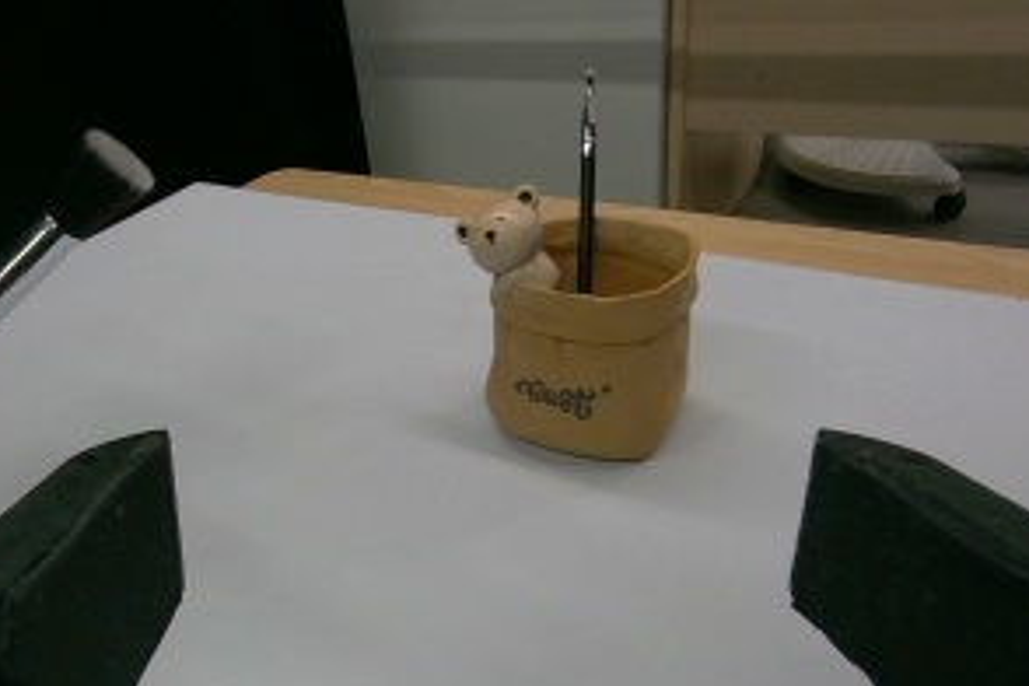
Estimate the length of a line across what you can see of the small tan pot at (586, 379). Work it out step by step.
Physical span ≈ 9.8 cm
Edge pixels: (578, 451), (603, 218)
Span in pixels = sqrt((603 - 578)^2 + (451 - 218)^2) = 234 px
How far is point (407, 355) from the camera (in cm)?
39.9
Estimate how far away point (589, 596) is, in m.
0.258
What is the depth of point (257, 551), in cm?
30.0
